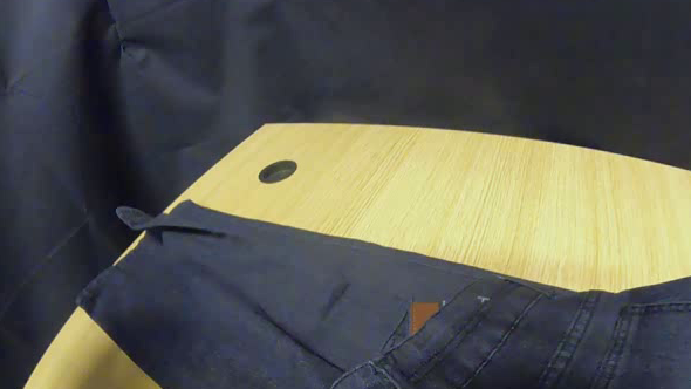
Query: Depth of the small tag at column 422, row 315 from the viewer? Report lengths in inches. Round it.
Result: 10 inches
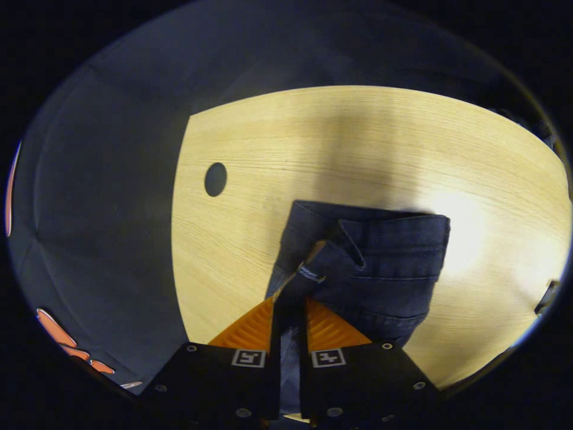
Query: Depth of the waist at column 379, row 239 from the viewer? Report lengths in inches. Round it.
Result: 6 inches
